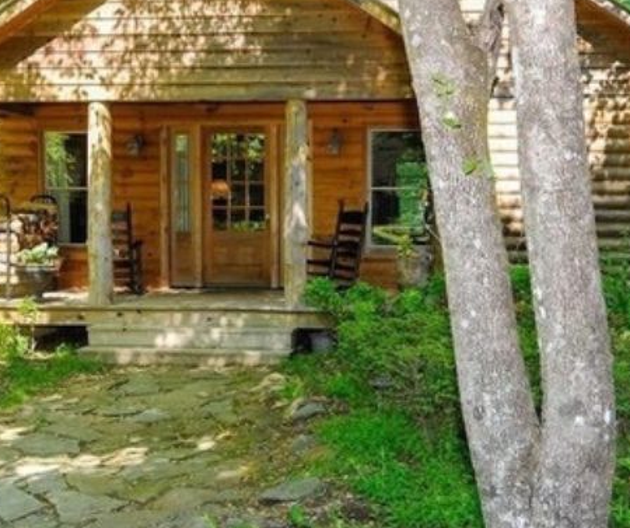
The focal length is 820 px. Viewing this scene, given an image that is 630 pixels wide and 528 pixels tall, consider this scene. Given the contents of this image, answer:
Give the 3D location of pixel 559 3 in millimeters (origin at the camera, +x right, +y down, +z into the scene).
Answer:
(758, -809, 2570)

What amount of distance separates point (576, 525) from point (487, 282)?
2.67 feet

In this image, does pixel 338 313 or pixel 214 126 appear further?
pixel 214 126

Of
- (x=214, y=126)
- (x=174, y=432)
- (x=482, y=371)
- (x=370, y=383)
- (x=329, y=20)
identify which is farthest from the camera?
(x=214, y=126)

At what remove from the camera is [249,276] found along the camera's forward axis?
11609mm

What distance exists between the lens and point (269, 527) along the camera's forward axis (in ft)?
12.9

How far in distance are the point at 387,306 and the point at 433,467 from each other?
2.23m

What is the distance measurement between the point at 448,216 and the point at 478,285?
0.83 ft

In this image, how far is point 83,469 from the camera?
18.0ft

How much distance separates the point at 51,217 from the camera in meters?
11.0

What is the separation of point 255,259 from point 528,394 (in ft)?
29.6

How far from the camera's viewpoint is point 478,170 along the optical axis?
9.01ft

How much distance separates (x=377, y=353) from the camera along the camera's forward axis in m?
5.01

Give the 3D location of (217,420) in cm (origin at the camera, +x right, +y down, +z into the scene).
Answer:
(-79, 127, 659)

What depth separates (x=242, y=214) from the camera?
461 inches

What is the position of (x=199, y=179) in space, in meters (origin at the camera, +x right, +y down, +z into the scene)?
(-1.64, -1.19, 11.57)

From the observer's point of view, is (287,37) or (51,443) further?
(287,37)

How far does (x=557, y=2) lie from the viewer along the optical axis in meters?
2.57

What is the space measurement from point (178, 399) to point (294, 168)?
2.83 metres

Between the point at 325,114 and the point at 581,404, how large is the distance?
8814mm

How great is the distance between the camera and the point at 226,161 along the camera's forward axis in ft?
38.4

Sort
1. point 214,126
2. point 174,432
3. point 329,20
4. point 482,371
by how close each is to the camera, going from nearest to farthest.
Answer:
point 482,371 → point 174,432 → point 329,20 → point 214,126

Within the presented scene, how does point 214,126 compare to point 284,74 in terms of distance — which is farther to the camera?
point 214,126
